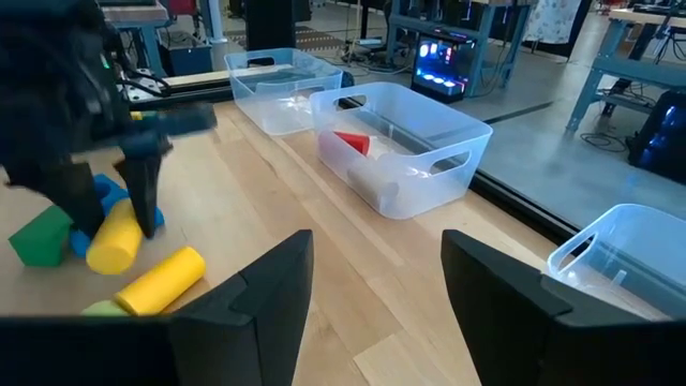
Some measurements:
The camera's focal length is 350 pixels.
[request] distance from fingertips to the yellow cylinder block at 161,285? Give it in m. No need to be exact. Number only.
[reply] 0.22
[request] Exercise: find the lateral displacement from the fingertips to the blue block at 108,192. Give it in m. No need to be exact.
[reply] 0.25 to the left
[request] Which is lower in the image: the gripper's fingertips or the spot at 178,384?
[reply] the spot at 178,384
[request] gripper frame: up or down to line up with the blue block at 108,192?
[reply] down
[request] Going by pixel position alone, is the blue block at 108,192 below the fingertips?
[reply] no
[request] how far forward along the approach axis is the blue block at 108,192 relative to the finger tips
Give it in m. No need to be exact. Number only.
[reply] 0.23
